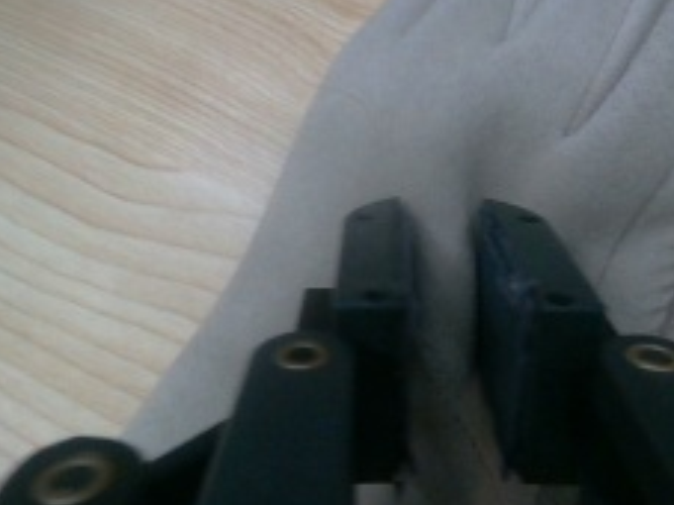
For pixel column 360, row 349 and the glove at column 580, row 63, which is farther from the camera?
the glove at column 580, row 63
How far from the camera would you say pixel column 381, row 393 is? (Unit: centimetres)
7.6cm
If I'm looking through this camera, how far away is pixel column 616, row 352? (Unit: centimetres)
7.1cm
